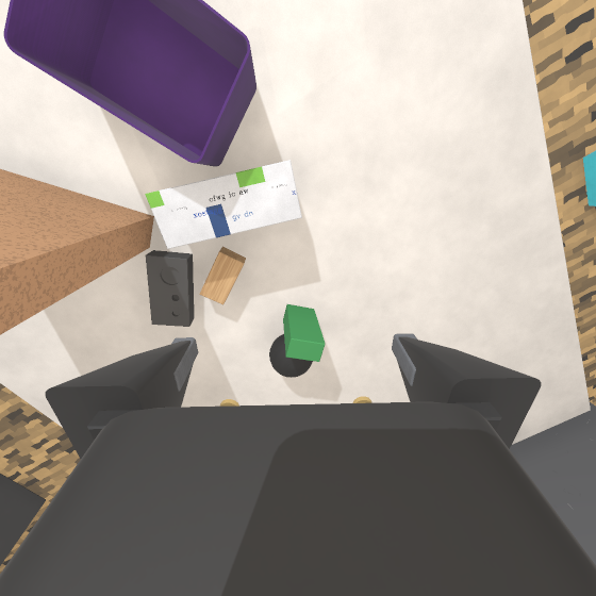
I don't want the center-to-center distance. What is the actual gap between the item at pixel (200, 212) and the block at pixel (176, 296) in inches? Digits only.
0.7
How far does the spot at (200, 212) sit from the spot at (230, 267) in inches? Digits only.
2.9
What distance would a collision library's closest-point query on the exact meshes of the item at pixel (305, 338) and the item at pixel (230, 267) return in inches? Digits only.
2.8
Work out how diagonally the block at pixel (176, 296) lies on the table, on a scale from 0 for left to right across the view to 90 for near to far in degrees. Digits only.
83
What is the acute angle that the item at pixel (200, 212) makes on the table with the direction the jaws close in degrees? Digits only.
11
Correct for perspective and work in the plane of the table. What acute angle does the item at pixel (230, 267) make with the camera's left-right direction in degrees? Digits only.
61
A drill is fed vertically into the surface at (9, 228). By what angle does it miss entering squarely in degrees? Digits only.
90
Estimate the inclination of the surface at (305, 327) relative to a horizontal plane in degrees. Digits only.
90
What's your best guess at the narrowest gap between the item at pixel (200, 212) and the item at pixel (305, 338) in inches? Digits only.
4.3
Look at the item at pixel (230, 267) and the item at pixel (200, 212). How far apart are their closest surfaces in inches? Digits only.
0.8
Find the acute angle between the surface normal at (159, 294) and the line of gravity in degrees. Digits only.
0
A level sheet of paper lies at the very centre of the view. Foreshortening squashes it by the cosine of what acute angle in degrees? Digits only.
24
